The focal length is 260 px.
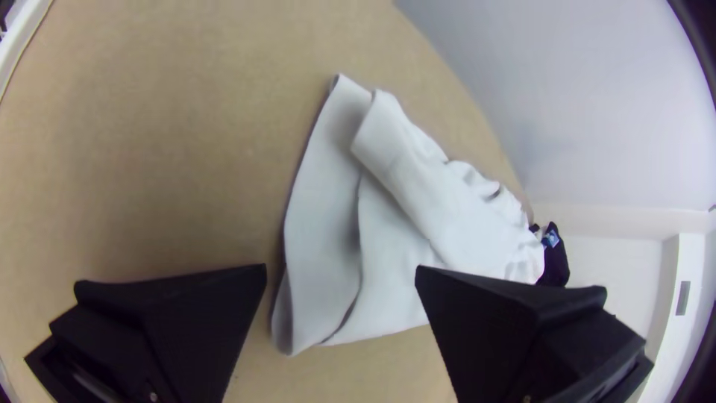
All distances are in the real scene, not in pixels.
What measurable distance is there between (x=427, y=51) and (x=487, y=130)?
0.632 feet

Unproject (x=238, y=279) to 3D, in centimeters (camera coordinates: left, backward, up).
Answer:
(3.6, -8.3, -2.5)

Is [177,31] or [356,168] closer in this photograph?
[177,31]

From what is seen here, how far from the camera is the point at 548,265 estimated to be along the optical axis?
22.33 inches

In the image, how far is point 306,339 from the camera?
129 millimetres

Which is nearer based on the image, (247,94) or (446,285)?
(446,285)

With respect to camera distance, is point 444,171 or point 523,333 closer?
point 523,333

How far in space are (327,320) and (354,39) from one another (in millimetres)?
189

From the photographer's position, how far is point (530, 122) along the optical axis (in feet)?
1.564

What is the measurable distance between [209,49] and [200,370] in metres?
0.134

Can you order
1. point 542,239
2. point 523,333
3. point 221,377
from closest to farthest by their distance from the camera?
1. point 523,333
2. point 221,377
3. point 542,239

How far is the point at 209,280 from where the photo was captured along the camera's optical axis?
0.067 meters

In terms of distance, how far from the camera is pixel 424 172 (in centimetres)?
14.1

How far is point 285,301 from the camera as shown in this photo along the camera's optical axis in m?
0.131

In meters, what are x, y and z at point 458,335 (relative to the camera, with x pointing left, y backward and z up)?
(-0.039, -0.071, -0.043)

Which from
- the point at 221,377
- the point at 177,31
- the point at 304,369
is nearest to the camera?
the point at 221,377

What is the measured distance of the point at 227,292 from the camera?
0.246 ft

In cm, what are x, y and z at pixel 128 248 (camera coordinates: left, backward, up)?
(9.1, -8.2, -1.8)

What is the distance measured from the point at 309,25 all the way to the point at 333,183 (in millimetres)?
105

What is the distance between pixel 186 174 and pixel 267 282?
0.223ft

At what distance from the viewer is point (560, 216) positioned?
3.540 ft

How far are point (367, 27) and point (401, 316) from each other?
215 mm

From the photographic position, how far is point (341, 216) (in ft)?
0.478
